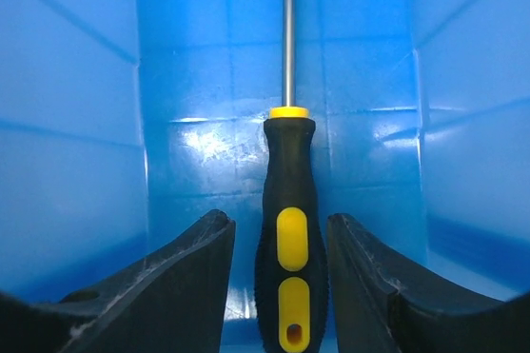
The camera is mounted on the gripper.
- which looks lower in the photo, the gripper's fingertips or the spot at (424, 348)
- The spot at (424, 348)
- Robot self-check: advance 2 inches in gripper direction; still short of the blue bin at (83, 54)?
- No
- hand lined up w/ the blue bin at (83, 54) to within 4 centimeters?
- No
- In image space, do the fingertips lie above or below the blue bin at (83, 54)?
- Below
